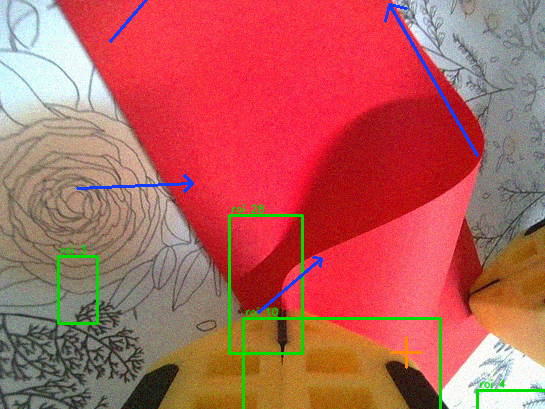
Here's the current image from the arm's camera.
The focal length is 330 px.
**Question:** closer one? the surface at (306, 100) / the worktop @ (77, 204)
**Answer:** the worktop @ (77, 204)

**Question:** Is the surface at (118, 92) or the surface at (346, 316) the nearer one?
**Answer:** the surface at (118, 92)

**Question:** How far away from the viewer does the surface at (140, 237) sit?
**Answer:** about 3.3 in

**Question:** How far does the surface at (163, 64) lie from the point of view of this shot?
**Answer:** about 3.3 in

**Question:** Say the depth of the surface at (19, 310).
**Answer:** about 2.9 in

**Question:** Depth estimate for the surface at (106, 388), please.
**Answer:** about 3.2 in

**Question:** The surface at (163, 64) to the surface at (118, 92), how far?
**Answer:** about 0.5 in

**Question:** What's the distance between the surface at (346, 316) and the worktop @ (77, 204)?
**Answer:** about 3.3 in

